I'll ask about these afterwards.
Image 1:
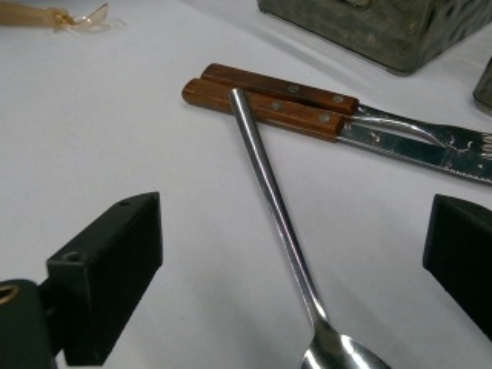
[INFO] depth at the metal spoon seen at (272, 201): 15 cm
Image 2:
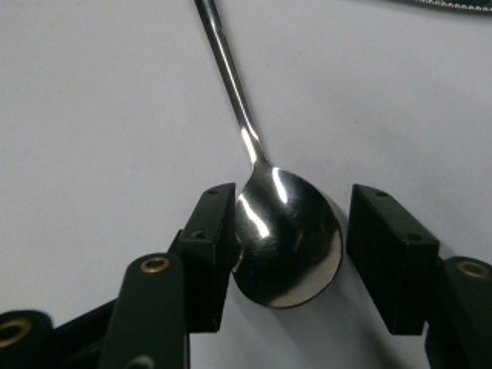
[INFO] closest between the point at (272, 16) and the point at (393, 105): the point at (393, 105)
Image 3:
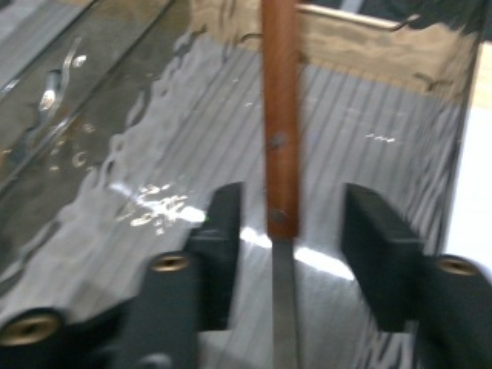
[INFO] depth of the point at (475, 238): 19 cm
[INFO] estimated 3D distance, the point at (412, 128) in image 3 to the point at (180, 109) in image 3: 15 cm
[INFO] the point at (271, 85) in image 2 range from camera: 14 cm
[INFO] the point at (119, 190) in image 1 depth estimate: 17 cm
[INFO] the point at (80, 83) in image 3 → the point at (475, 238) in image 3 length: 24 cm
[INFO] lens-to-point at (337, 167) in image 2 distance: 12 cm
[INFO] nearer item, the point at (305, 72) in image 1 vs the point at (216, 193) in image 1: the point at (216, 193) in image 1
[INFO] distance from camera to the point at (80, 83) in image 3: 19 cm
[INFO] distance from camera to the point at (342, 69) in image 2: 13 cm
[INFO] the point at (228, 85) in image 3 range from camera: 25 cm
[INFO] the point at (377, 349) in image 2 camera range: 9 cm
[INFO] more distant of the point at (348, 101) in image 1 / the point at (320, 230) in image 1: the point at (348, 101) in image 1
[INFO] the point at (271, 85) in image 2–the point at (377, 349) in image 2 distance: 10 cm
